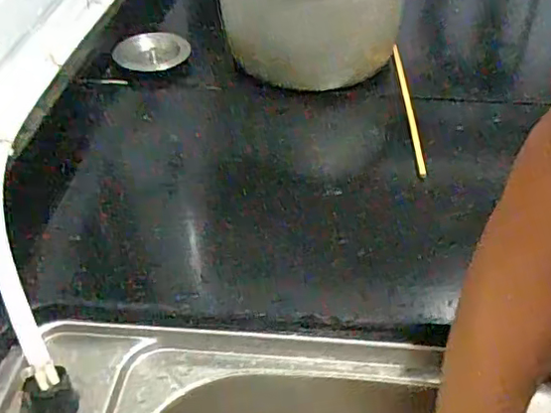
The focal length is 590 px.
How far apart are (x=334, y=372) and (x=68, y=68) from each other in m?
0.400

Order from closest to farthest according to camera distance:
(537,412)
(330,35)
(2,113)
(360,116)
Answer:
1. (537,412)
2. (2,113)
3. (330,35)
4. (360,116)

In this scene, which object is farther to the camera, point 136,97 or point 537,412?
point 136,97

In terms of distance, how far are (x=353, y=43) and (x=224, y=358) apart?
363 mm

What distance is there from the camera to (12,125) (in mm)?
526

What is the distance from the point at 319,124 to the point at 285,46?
0.342 feet

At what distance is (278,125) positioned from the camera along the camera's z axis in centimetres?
66.0

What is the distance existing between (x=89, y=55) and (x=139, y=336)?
0.324 m

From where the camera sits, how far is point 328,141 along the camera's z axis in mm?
684

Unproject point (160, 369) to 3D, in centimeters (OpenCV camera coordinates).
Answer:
(-8.5, 12.0, 43.8)

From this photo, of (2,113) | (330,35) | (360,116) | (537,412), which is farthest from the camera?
(360,116)

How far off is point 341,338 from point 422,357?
0.062m

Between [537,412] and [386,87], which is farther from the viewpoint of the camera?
[386,87]

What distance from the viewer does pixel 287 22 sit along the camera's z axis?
577mm

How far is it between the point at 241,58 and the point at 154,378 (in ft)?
1.092

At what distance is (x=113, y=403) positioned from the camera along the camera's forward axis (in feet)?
1.376

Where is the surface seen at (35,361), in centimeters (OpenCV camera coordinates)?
(-16.3, 10.5, 40.9)

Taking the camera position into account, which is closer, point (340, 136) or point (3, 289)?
point (3, 289)

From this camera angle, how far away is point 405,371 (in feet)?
1.412

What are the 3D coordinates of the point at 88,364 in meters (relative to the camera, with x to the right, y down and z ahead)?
(-0.137, 0.116, 0.439)

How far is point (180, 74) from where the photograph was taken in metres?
0.649

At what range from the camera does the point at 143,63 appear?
669 millimetres

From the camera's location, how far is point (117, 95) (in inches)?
25.46
